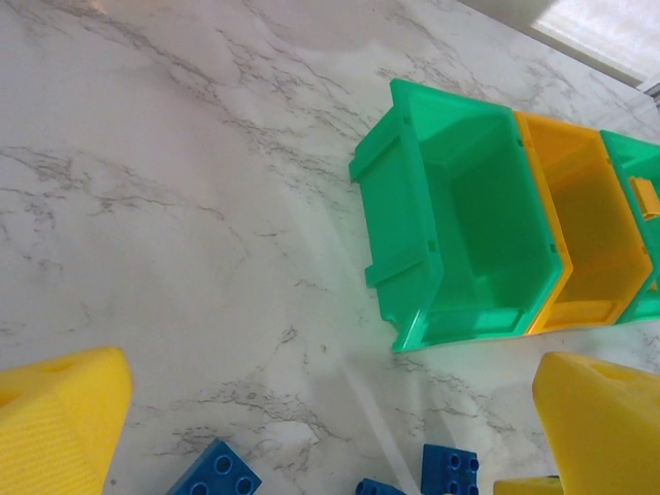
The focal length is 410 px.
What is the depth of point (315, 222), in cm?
30.5
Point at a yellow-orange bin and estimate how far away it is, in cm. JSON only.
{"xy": [605, 260], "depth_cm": 36.6}
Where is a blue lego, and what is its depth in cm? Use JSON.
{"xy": [450, 468], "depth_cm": 26.4}
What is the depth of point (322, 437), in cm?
25.5
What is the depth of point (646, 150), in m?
0.42
